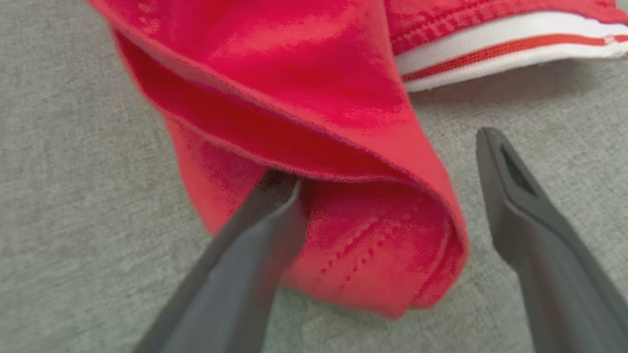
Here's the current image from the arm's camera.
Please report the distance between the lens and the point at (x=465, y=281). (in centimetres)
10.4 cm.
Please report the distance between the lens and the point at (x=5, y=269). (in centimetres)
10.7 cm.
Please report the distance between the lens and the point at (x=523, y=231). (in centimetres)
7.2 cm.
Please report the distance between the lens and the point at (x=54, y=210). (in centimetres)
11.4 cm.
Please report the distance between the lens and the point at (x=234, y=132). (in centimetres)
8.3 cm.
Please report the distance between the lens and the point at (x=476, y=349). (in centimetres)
9.8 cm.
